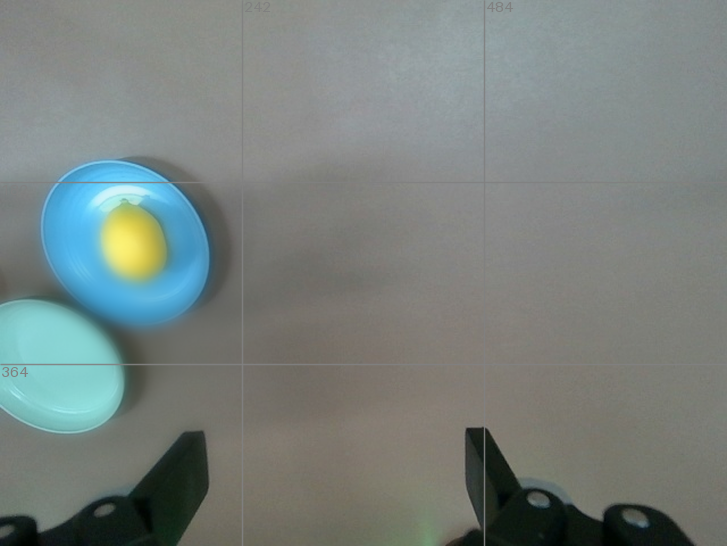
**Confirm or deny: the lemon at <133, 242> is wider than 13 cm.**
no

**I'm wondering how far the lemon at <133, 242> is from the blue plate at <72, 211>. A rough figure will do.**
11 cm

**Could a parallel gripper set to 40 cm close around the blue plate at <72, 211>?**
yes

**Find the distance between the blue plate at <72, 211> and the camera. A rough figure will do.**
51 cm

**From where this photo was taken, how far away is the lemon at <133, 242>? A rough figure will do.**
46 cm

